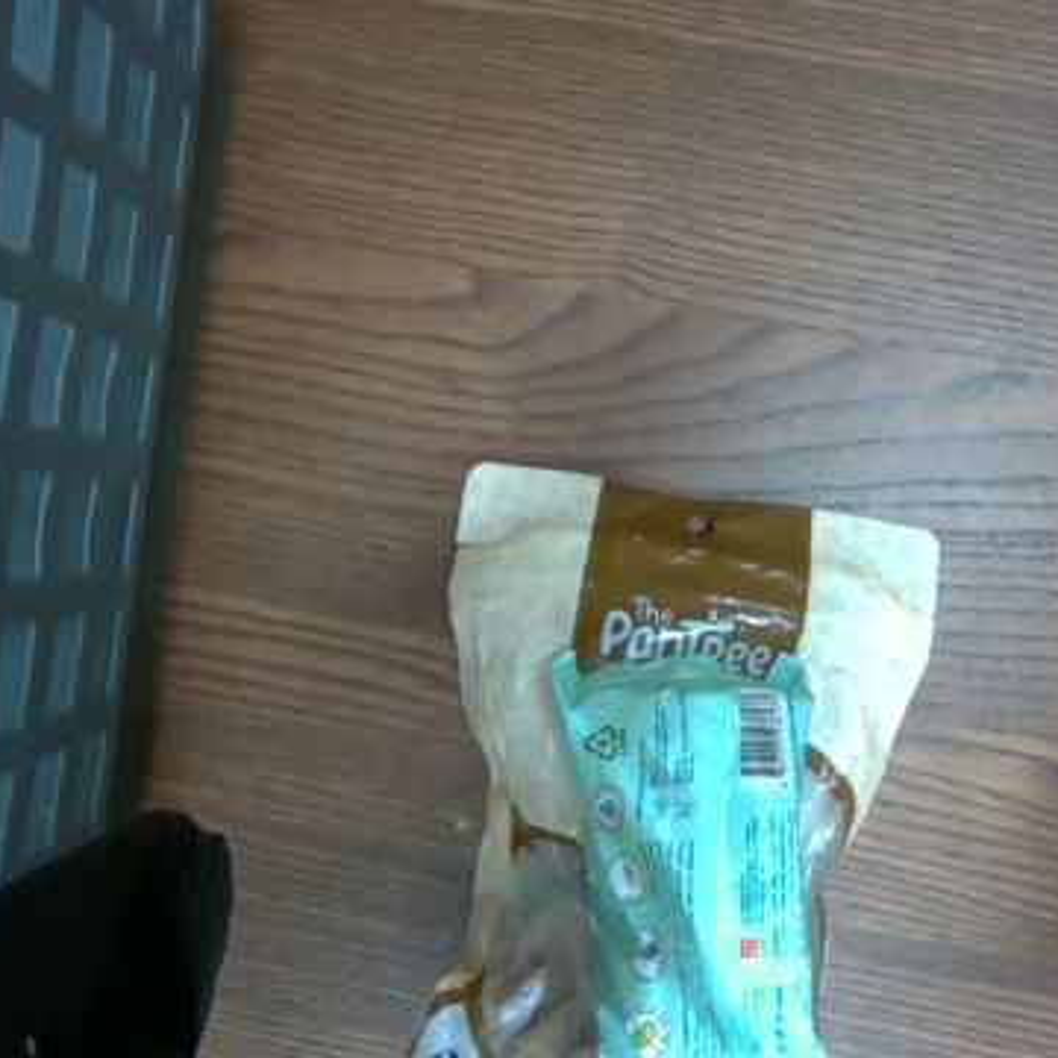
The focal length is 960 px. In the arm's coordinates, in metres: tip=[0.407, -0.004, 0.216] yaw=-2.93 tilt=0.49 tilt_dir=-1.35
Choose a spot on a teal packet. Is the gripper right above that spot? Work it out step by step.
Teal packet: at (686, 733)
Spot straight below the gripper: (672, 671)
Offset right in the image: about 0.004 m
Offset up in the image: about -0.016 m
Image right, in the arm's axes = (cos(yaw), sin(yaw)) = (cos(-2.93), sin(-2.93)) = (-0.978, -0.210)
Image up, in the arm's axes = (-sin(yaw), cos(yaw)) = (0.210, -0.978)
Move = offset right * image right + offset up * image up = 0.004 * (-0.978, -0.210) + (-0.016) * (0.210, -0.978) = (-0.007, 0.015) m
New position = tip + move = (0.407, -0.004) + (-0.007, 0.015) = (0.400, 0.011) m
Distance to move = sqrt((-0.007)^2 + 0.015^2) = 0.017 m
Lined up (within 0.02 m)? 0.017 < 0.02, so yes
